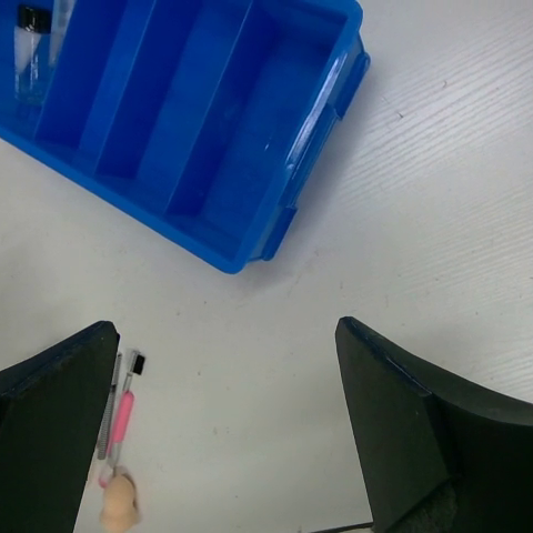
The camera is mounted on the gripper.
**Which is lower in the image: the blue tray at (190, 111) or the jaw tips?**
the jaw tips

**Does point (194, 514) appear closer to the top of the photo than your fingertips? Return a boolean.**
false

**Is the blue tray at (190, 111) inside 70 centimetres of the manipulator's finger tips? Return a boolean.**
true

